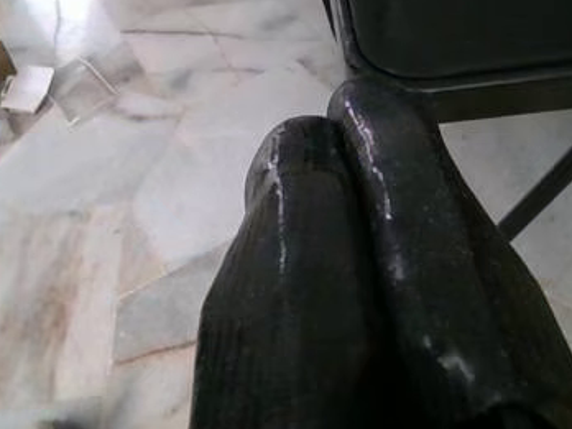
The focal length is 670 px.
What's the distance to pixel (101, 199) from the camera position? 1093 mm.
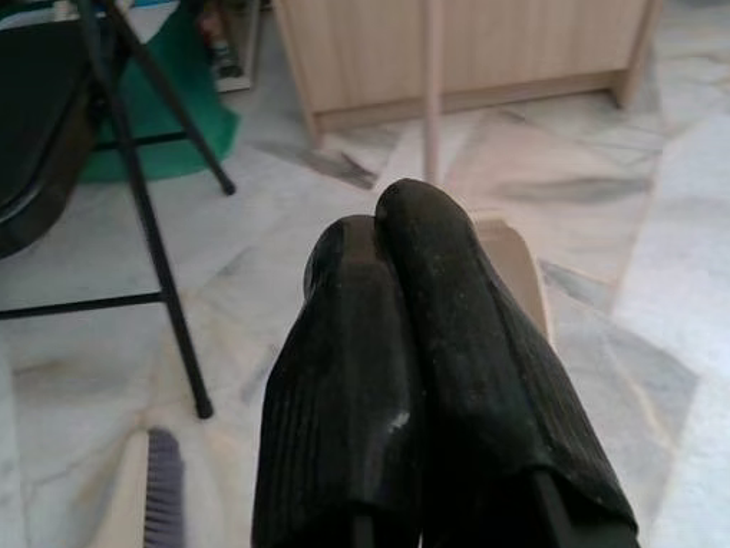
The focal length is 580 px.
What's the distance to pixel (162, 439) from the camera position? 786 mm.
